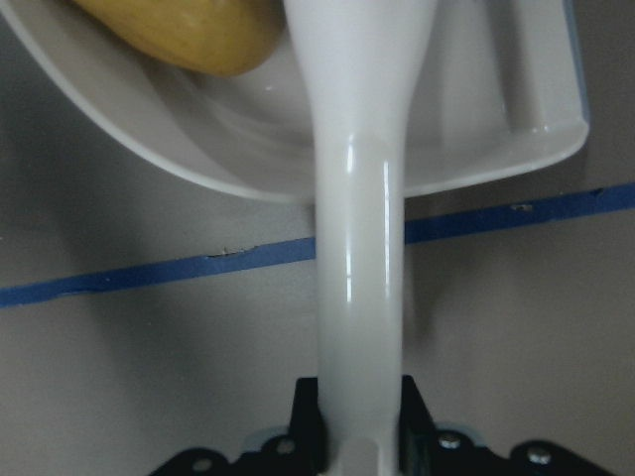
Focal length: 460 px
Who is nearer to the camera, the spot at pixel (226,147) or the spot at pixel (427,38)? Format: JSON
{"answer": "spot at pixel (427,38)"}
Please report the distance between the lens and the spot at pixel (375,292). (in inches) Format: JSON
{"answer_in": 5}
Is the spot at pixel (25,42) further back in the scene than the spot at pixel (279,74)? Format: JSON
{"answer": false}
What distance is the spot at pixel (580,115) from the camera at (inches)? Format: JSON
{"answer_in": 7}
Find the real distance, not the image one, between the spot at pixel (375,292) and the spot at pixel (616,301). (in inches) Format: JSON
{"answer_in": 5}
